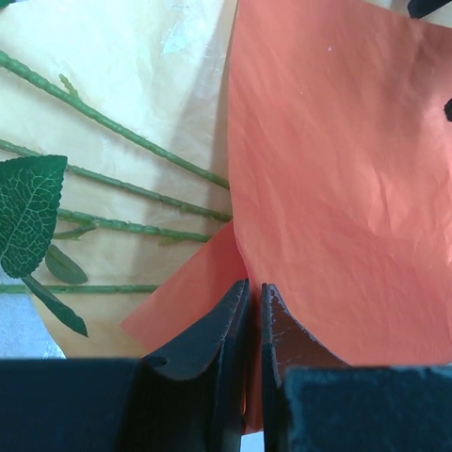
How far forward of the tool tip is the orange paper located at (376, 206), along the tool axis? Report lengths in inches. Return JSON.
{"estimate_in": 3.7}
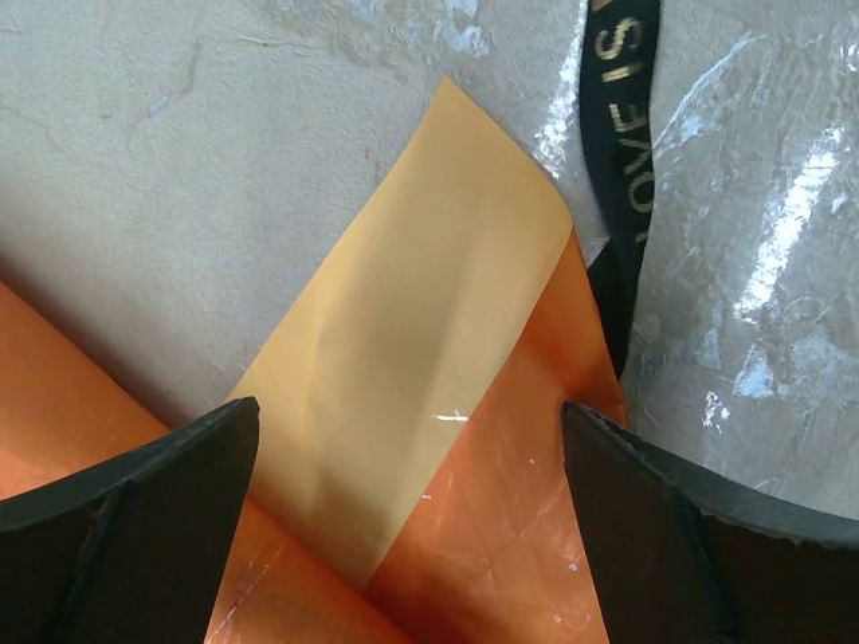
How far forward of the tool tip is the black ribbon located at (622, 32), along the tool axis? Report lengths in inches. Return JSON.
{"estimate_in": 2.3}
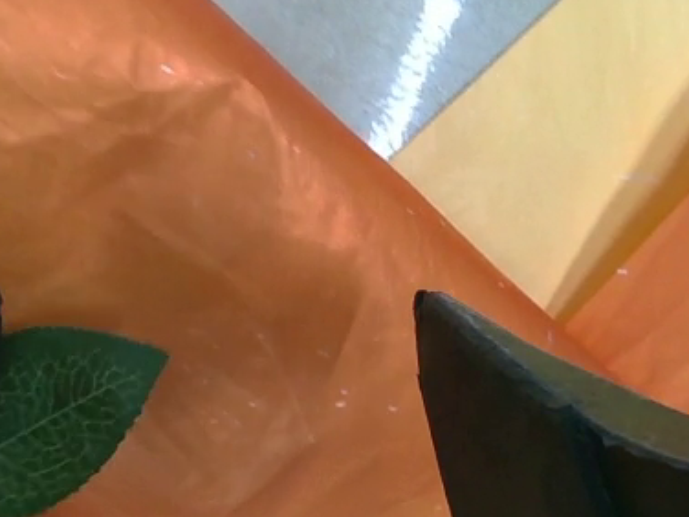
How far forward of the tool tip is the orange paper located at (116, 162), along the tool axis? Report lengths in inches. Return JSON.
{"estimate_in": 1.0}
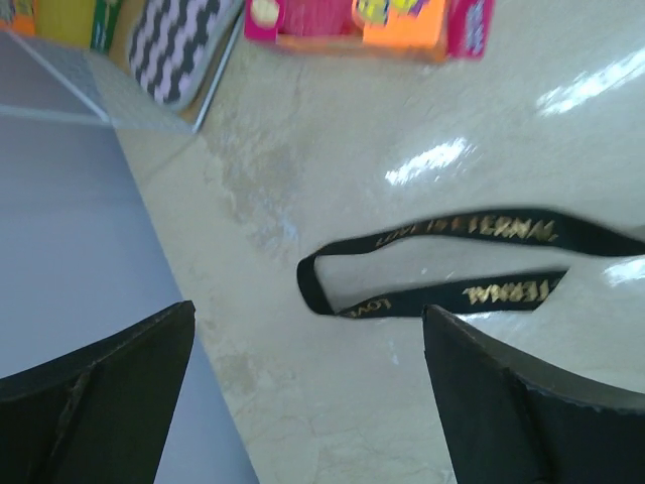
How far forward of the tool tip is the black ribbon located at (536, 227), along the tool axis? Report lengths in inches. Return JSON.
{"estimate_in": 3.3}
